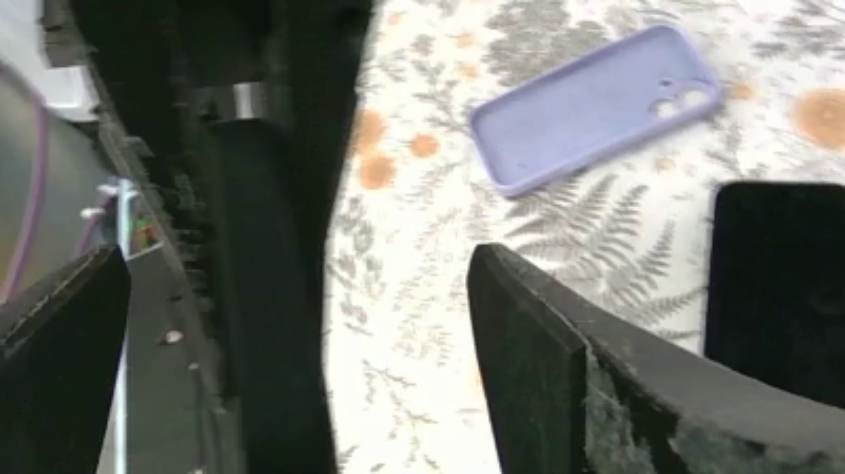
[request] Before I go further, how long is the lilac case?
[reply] I'd say 15 cm.
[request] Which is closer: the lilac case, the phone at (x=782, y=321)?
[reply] The phone is nearer.
